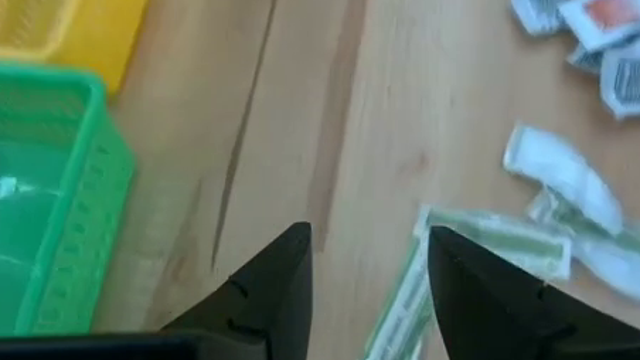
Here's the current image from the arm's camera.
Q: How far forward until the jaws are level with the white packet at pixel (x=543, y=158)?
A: 8.0 cm
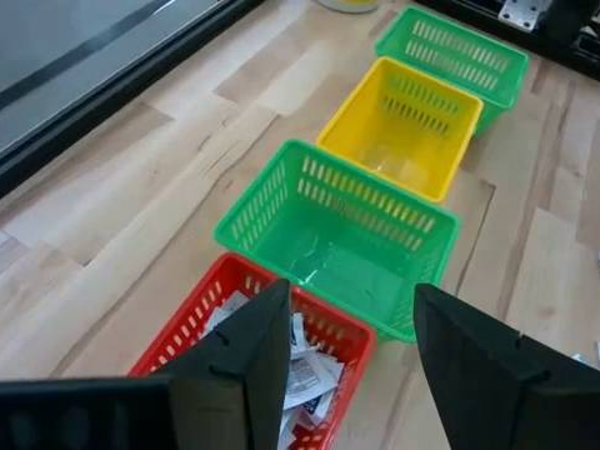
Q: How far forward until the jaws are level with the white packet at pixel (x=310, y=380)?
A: 9.8 cm
